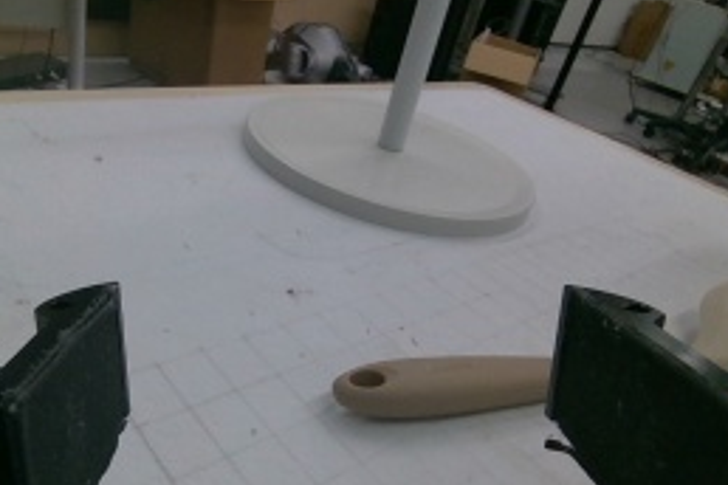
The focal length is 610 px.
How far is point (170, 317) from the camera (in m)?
0.25
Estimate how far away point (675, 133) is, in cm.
328.9
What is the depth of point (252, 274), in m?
0.29
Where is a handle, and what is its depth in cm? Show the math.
Position in the image: (444, 384)
Opposite edges: (442, 360), (445, 416)
Apparent size = sqrt((445 - 442)^2 + (416 - 360)^2) = 56 px
True size: about 2.1 cm
Depth = focal length * true size / apparent size = 610 * 2.1 / 56 = 22.9 cm
